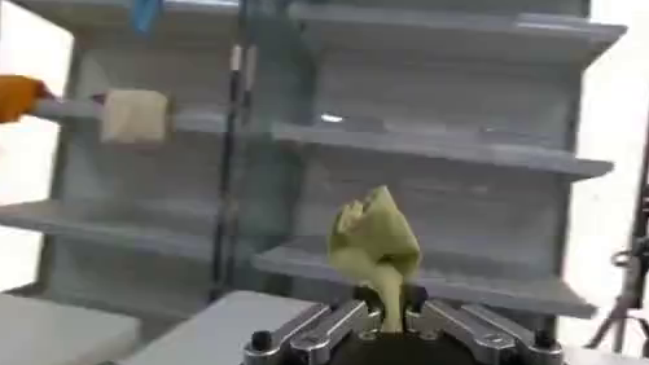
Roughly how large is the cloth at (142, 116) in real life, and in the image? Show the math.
Actual size ≈ 18.8 cm
Opposite edges: (102, 116), (166, 116)
Size in pixels = 166 - 102 = 64 px
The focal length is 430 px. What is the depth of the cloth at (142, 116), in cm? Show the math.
Distance = focal length · actual size / size in pixels = 430 · 18.8 / 64 = 126.3 cm
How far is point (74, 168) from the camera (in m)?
1.619
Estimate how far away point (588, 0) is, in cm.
142.6
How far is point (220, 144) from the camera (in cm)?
154.4
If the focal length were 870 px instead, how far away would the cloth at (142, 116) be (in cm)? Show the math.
Distance = focal length · actual size / size in pixels = 870 · 18.8 / 64 = 255.6 cm
